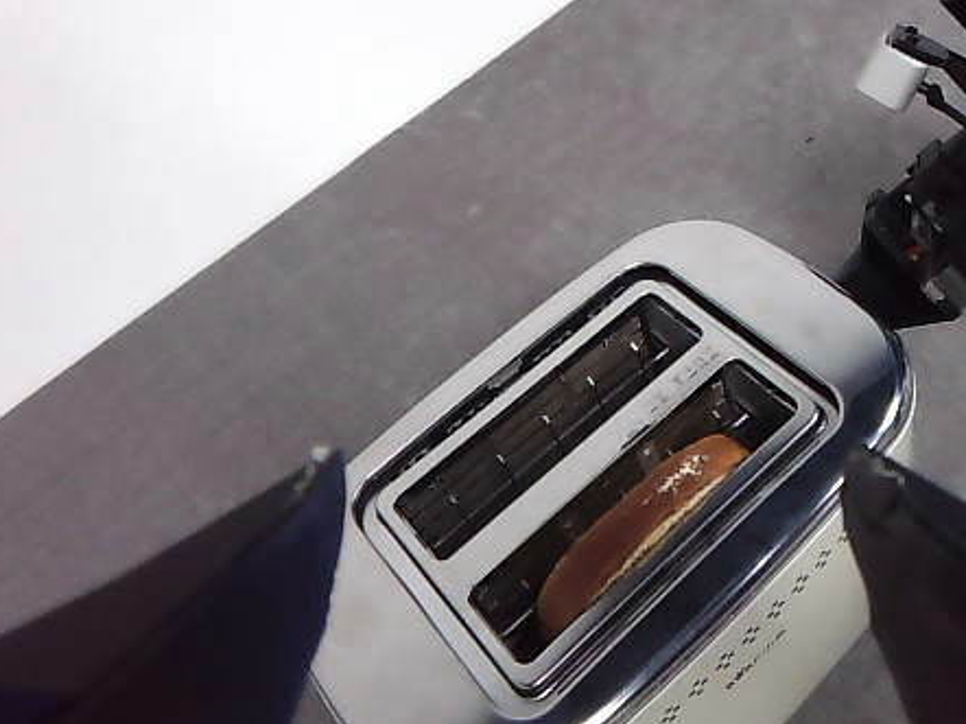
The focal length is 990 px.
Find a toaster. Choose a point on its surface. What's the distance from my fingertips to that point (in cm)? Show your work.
Where the fingertips would meet: at (597, 481), depth: about 13.3 cm
Toaster: at (700, 333), depth: about 41.8 cm
Ahead = object depth - fingertip depth = 41.8 - 13.3 = 28.5 cm
Right of the fingertips: about 4.3 cm
Down from the fingertips: about -0.5 cm
Straight-line distance = sqrt(ahead^2 + right^2 + down^2) = sqrt(28.5^2 + 4.3^2 + (-0.5)^2) = 28.8 cm
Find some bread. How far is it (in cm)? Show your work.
Location: (628, 532)
Edge pixels: (538, 618), (726, 437)
Apparent size = sqrt((726 - 538)^2 + (618 - 437)^2) = 261 px
True size: about 9.8 cm
Distance from the camera = focal length * true size / apparent size = 990 * 9.8 / 261 = 37.2 cm
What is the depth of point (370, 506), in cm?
39.7
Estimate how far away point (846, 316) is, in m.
0.404
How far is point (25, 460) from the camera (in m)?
0.698
